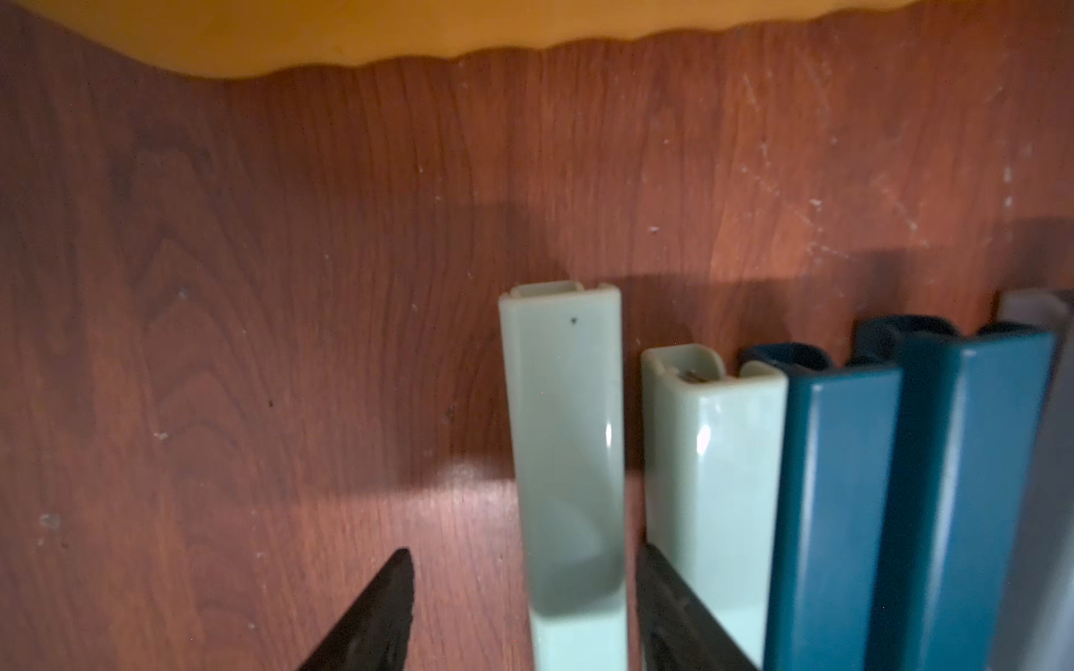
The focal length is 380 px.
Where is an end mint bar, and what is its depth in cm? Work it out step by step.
Pixel: (564, 435)
Edges: (515, 477), (624, 475)
Span in the image = sqrt((624 - 515)^2 + (477 - 475)^2) = 109 px
Physical span: about 2.7 cm
Distance = focal length * physical span / span in the image = 380 * 2.7 / 109 = 9.4 cm
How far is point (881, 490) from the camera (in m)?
0.098
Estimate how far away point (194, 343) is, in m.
0.111
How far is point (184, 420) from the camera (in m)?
0.115
